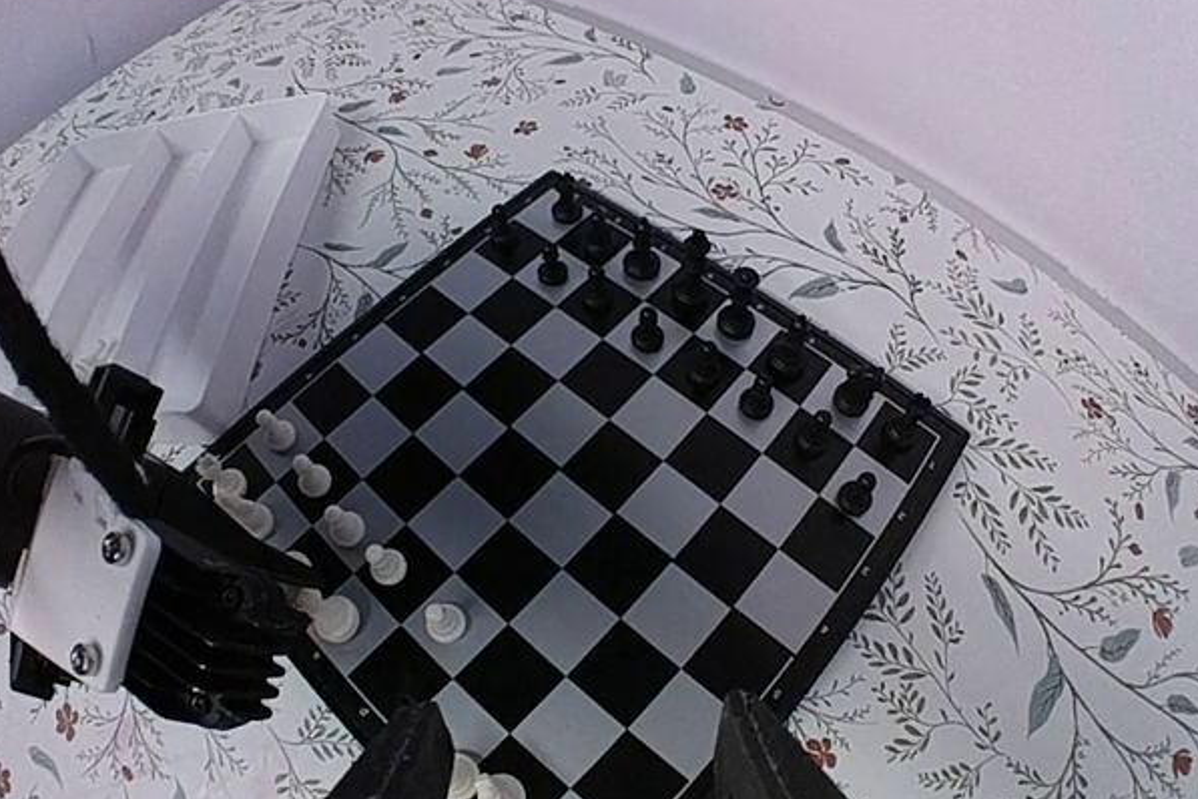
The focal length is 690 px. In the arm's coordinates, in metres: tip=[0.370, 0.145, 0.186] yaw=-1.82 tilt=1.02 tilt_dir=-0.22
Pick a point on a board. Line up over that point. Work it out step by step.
Board: at (643, 557)
Where the gripper would land: (596, 760)
Gap right in the image ≈ 0.022 m
Gap up in the image ≈ 0.081 m
Image right, in the arm's axes = (cos(yaw), sin(yaw)) = (cos(-1.82), sin(-1.82)) = (-0.247, -0.969)
Image up, in the arm's axes = (-sin(yaw), cos(yaw)) = (0.969, -0.247)
Move = gap right × image right + gap up × image up = 0.022 × (-0.247, -0.969) + 0.081 × (0.969, -0.247) = (0.073, -0.041) m
Target = tip + move = (0.370, 0.145) + (0.073, -0.041) = (0.443, 0.104) m
Distance to move = √(0.073² + (-0.041)²) = 0.084 m
Lined up to begin with (within 0.02 m)? 0.084 ≥ 0.02, so no
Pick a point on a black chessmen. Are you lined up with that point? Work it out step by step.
Black chessmen: at (737, 322)
Where the gripper would land: (596, 760)
Gap right in the image ≈ 0.075 m
Gap up in the image ≈ 0.192 m
Image right, in the arm's axes = (cos(yaw), sin(yaw)) = (cos(-1.82), sin(-1.82)) = (-0.247, -0.969)
Image up, in the arm's axes = (-sin(yaw), cos(yaw)) = (0.969, -0.247)
Move = gap right × image right + gap up × image up = 0.075 × (-0.247, -0.969) + 0.192 × (0.969, -0.247) = (0.168, -0.120) m
Target = tip + move = (0.370, 0.145) + (0.168, -0.120) = (0.538, 0.025) m
Distance to move = √(0.168² + (-0.120)²) = 0.206 m
Lined up (within 0.02 m)? 0.206 ≥ 0.02, so no
